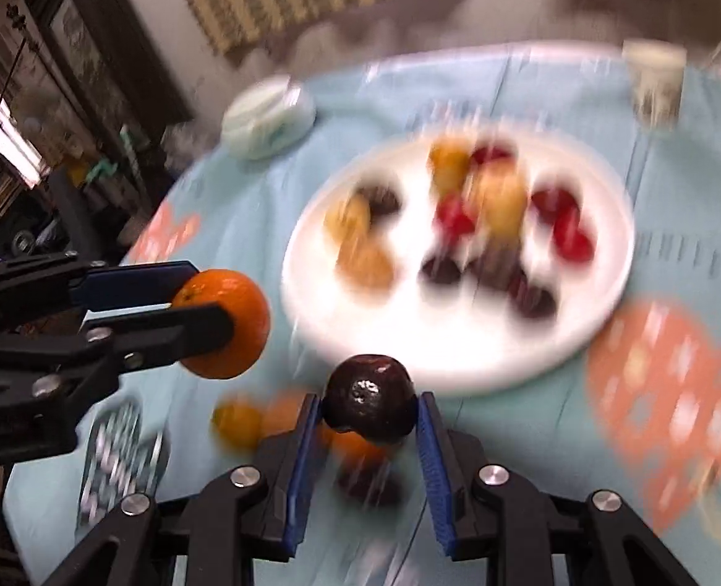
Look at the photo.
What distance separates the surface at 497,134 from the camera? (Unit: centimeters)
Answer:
30.5 centimeters
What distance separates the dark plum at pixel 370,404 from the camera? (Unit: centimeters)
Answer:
11.1 centimeters
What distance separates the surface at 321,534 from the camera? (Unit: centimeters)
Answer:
18.5 centimeters
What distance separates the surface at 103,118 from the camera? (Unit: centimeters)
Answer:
135.6 centimeters
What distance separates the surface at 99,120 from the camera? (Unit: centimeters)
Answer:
137.6 centimeters
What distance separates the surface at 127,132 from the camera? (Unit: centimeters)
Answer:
136.3 centimeters
